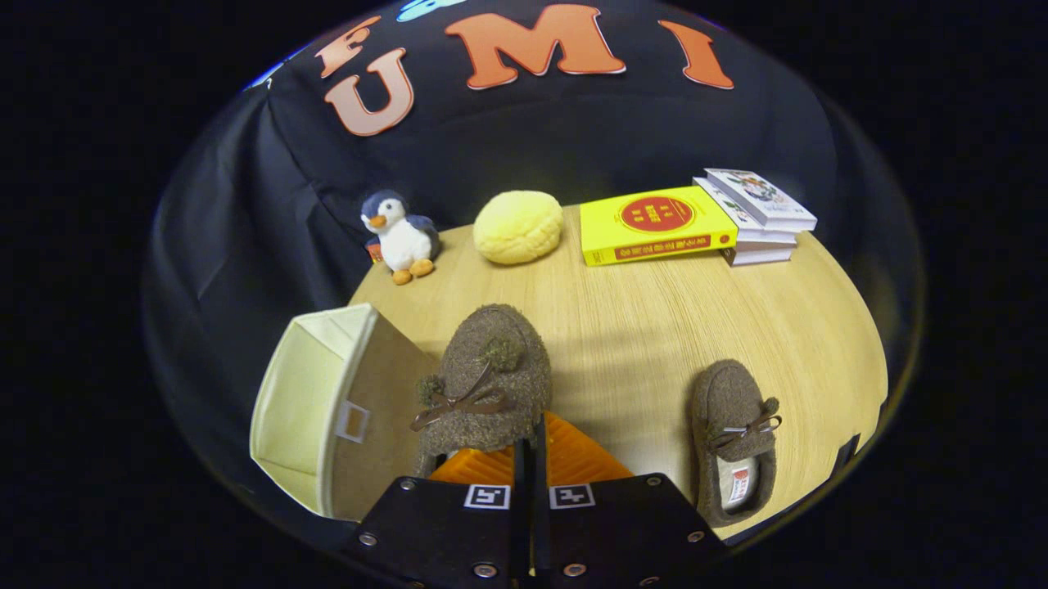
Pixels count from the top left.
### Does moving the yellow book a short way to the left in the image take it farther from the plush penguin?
no

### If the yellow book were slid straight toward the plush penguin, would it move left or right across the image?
left

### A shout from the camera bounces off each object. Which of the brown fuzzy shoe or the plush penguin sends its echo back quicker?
the brown fuzzy shoe

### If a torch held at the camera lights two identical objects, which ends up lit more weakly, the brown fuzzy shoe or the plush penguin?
the plush penguin

